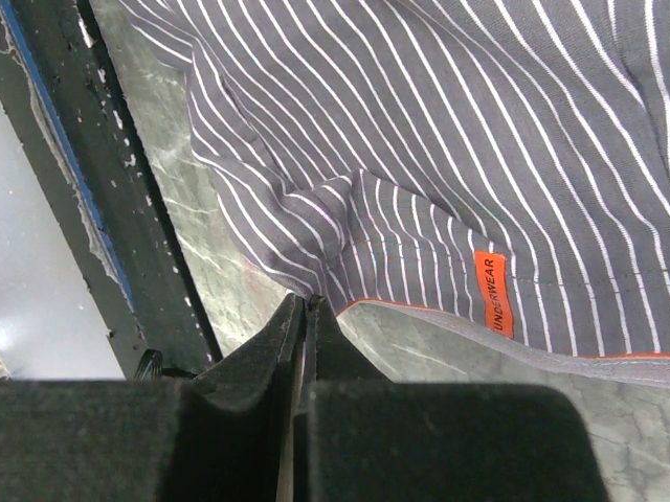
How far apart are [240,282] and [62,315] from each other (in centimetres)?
24.7

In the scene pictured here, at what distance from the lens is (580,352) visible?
5.10 inches

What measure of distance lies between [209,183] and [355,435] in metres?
0.191

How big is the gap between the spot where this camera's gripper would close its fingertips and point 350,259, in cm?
2.5

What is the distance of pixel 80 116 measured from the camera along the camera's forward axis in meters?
0.243

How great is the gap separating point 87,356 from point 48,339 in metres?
0.076

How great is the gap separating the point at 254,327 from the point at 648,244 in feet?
0.574

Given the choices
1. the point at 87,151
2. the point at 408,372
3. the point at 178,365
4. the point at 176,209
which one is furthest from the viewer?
the point at 178,365

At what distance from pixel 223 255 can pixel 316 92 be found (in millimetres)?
105

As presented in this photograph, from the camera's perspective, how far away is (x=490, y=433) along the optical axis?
31 millimetres

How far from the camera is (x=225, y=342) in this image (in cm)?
25.7

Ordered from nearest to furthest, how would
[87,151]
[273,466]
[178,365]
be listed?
[273,466], [87,151], [178,365]

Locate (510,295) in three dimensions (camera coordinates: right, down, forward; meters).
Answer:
(0.052, 0.013, 0.136)

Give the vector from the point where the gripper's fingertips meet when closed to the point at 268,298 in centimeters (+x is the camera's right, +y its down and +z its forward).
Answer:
(-2.3, 0.5, 7.0)

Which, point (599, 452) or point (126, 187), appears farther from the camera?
point (126, 187)

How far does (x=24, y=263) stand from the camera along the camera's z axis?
379 mm

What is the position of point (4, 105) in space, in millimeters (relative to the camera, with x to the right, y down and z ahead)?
(-208, -92, 277)

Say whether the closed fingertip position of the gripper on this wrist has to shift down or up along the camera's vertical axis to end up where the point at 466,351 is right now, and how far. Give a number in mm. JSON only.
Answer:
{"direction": "down", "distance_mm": 19}

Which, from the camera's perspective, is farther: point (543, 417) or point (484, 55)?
point (484, 55)

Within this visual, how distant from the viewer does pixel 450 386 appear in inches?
1.32

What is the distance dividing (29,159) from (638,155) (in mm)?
328

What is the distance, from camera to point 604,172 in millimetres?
113

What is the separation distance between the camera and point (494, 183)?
129 millimetres

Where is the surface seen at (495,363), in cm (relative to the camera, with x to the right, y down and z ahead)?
(5.7, 4.0, 16.2)

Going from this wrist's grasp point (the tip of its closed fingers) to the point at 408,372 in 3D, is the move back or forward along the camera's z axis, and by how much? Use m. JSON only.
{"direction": "forward", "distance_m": 0.039}

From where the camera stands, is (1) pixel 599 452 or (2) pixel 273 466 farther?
(1) pixel 599 452

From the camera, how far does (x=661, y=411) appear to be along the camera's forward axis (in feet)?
0.450
